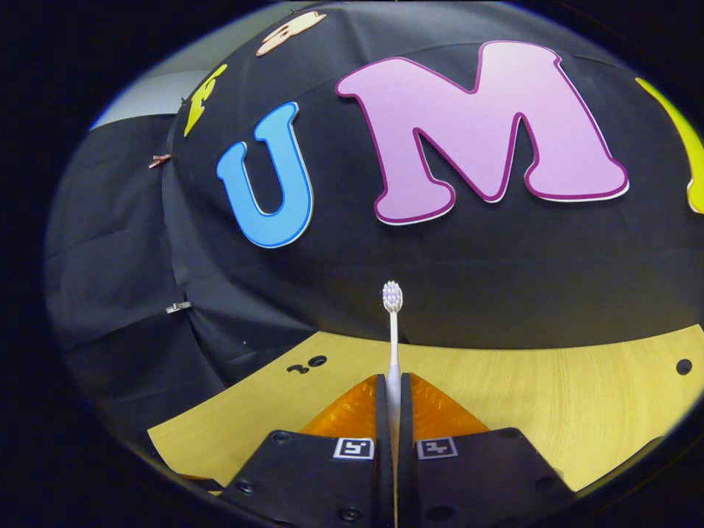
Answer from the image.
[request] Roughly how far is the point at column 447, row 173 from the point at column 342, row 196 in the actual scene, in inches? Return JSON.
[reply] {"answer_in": 6.9}
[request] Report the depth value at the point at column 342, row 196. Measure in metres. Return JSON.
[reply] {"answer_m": 0.376}
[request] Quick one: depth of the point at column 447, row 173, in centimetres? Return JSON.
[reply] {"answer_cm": 27.1}
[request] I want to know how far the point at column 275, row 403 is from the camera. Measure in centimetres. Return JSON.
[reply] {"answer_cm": 40.8}
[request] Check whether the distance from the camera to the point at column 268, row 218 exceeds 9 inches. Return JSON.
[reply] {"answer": true}
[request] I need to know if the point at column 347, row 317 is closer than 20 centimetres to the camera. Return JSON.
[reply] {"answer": false}
